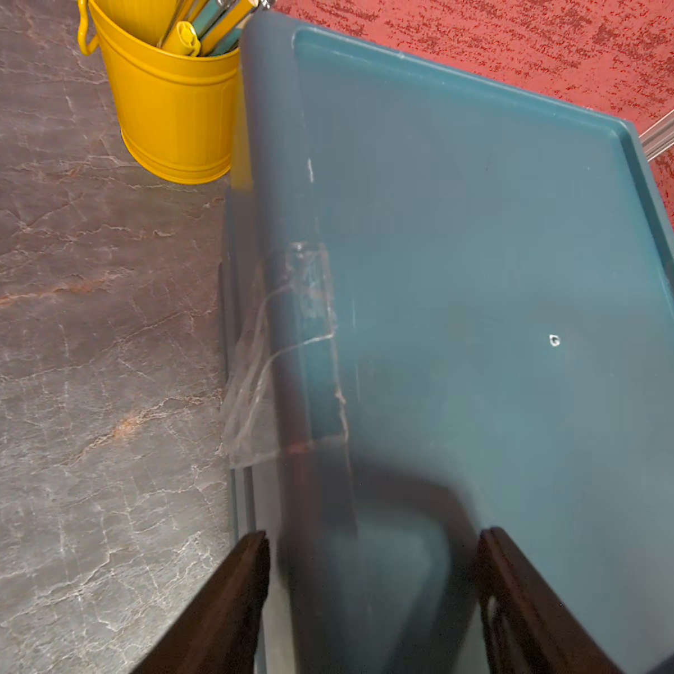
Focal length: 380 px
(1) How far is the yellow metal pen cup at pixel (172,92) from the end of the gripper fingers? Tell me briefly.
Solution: It measures 279 mm.
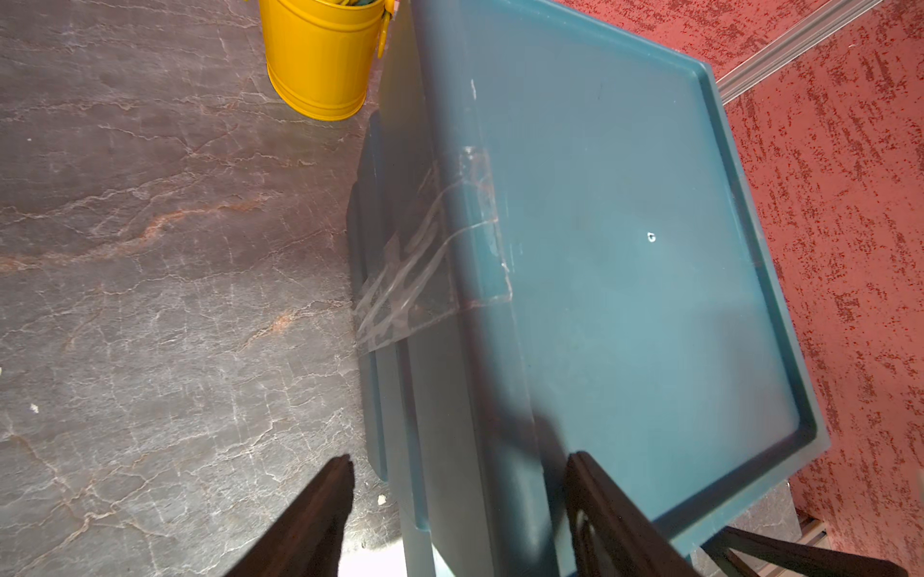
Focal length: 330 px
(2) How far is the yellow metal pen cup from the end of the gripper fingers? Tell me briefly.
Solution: It measures 289 mm.
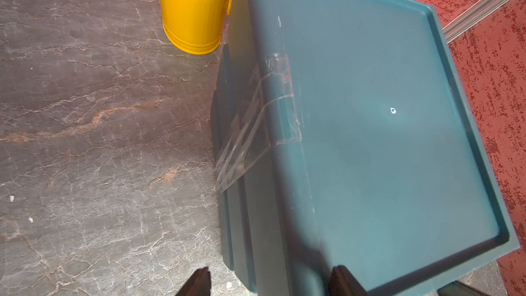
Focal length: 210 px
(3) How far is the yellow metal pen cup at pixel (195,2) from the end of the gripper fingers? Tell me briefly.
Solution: It measures 304 mm.
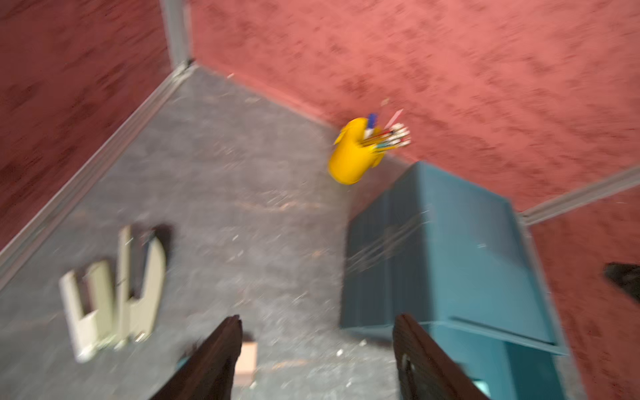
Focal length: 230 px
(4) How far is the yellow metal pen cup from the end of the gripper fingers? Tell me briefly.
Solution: It measures 424 mm.
